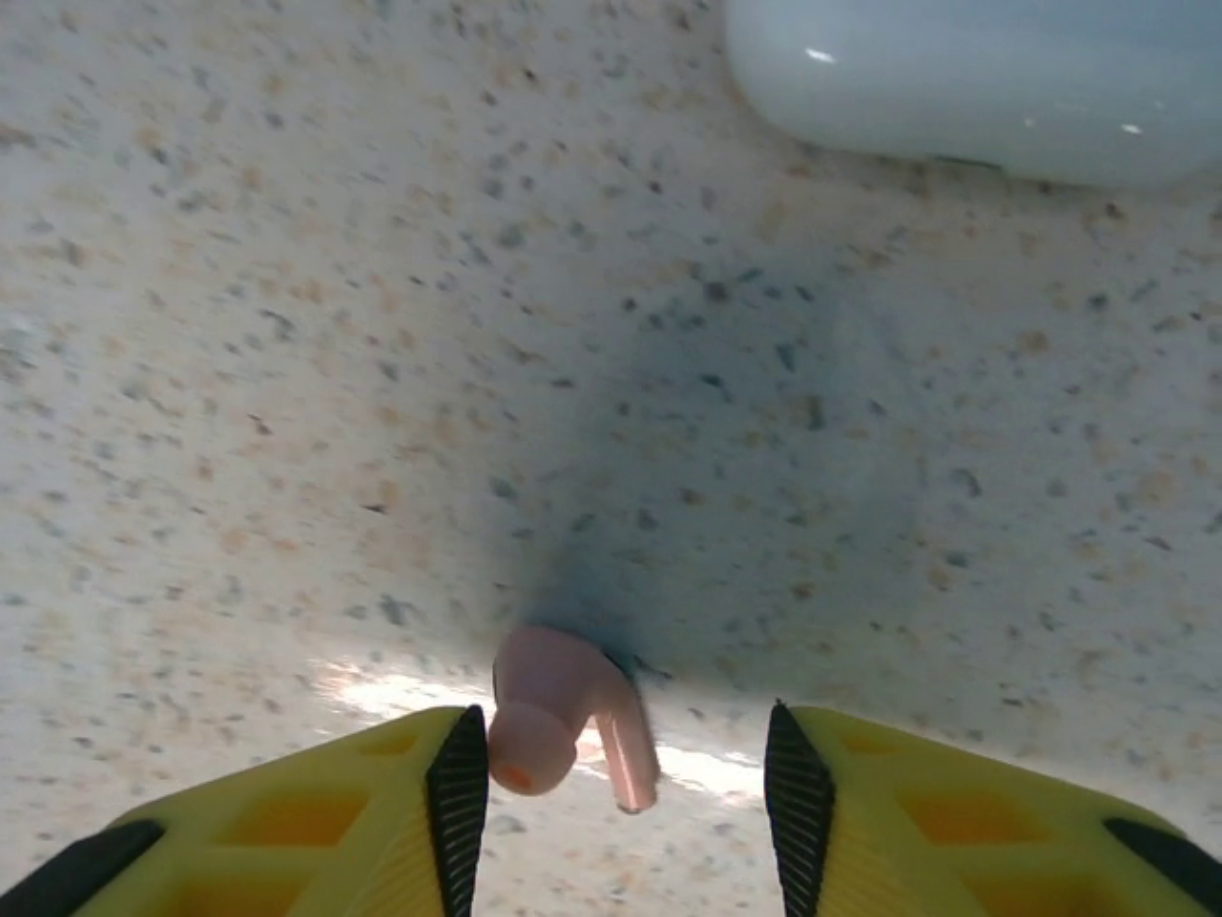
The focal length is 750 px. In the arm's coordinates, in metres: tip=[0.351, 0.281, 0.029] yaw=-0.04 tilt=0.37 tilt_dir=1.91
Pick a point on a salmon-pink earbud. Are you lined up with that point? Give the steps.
Salmon-pink earbud: at (554, 711)
Spot straight below the gripper: (639, 690)
Error right in the image ≈ -0.011 m
Error up in the image ≈ 0.001 m
Image right, in the arm's axes = (cos(yaw), sin(yaw)) = (cos(-0.04), sin(-0.04)) = (0.999, -0.040)
Image up, in the arm's axes = (-sin(yaw), cos(yaw)) = (0.040, 0.999)
Move = error right × image right + error up × image up = -0.011 × (0.999, -0.040) + 0.001 × (0.040, 0.999) = (-0.011, 0.001) m
New position = tip + move = (0.351, 0.281) + (-0.011, 0.001) = (0.340, 0.282) m
Distance to move = √((-0.011)² + 0.001²) = 0.011 m
Lined up (within 0.02 m)? 0.011 < 0.02, so yes
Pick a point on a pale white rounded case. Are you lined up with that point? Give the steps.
Pale white rounded case: at (974, 86)
Spot straight below the gripper: (639, 690)
Error right in the image ≈ 0.037 m
Error up in the image ≈ 0.074 m
Image right, in the arm's axes = (cos(yaw), sin(yaw)) = (cos(-0.04), sin(-0.04)) = (0.999, -0.040)
Image up, in the arm's axes = (-sin(yaw), cos(yaw)) = (0.040, 0.999)
Move = error right × image right + error up × image up = 0.037 × (0.999, -0.040) + 0.074 × (0.040, 0.999) = (0.040, 0.072) m
New position = tip + move = (0.351, 0.281) + (0.040, 0.072) = (0.391, 0.353) m
Distance to move = √(0.040² + 0.072²) = 0.082 m
Lined up (within 0.02 m)? 0.082 ≥ 0.02, so no
